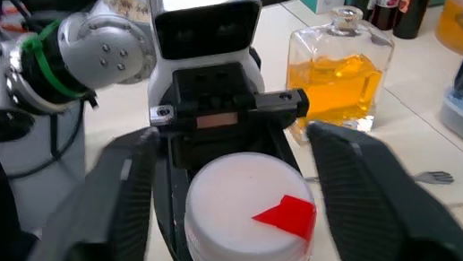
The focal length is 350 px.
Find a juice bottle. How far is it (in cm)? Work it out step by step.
Position in the image: (250, 260)
Endpoints: (187, 239), (309, 243)
Apparent size = sqrt((309 - 187)^2 + (243 - 239)^2) = 122 px
True size ≈ 3.0 cm
Distance from the camera = focal length * true size / apparent size = 350 * 3.0 / 122 = 8.6 cm
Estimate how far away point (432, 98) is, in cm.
44.0
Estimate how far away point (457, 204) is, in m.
0.319
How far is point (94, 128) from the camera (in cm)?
41.7
